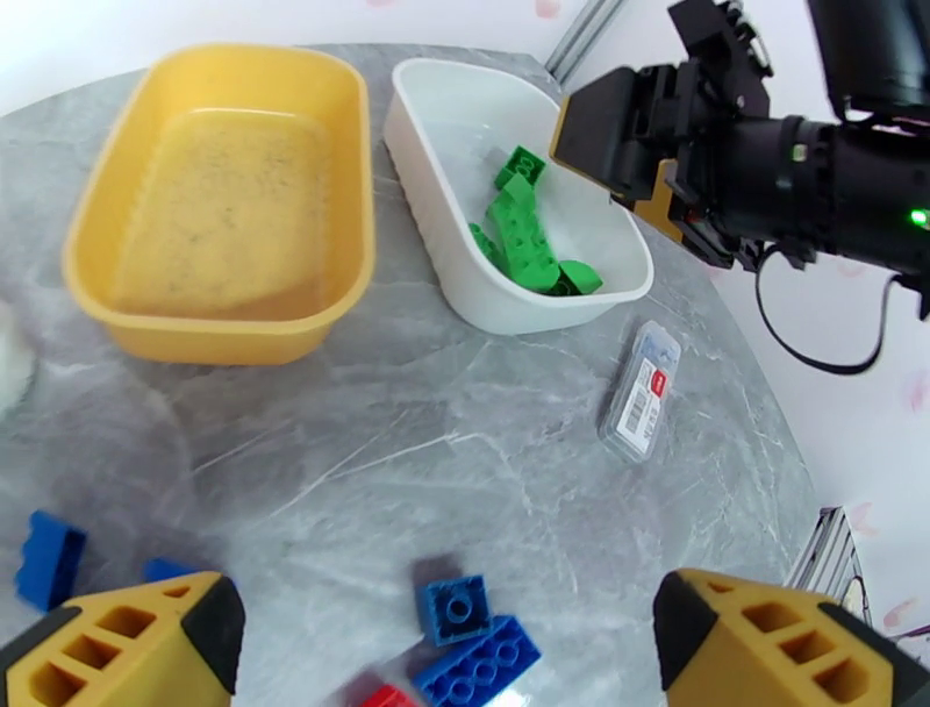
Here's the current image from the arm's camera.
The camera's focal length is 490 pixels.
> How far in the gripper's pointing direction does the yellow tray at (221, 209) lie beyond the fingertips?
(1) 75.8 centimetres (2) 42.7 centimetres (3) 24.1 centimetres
(3) 24.1 centimetres
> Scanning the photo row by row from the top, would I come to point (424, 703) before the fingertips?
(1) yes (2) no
(2) no
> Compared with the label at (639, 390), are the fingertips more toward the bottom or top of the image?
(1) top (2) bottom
(2) bottom
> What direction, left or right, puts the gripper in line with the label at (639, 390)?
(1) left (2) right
(2) right
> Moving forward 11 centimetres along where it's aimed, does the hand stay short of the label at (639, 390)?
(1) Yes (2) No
(1) Yes
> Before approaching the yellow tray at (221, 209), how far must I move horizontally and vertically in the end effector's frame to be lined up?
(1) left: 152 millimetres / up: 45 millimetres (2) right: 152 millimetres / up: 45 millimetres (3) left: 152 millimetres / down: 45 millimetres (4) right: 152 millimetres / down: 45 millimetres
(1) left: 152 millimetres / up: 45 millimetres
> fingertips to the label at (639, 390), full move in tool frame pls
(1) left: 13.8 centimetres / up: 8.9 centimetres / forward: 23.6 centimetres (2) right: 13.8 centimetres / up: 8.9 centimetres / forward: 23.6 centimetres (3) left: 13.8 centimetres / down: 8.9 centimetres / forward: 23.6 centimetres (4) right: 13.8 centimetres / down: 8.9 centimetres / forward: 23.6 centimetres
(4) right: 13.8 centimetres / down: 8.9 centimetres / forward: 23.6 centimetres
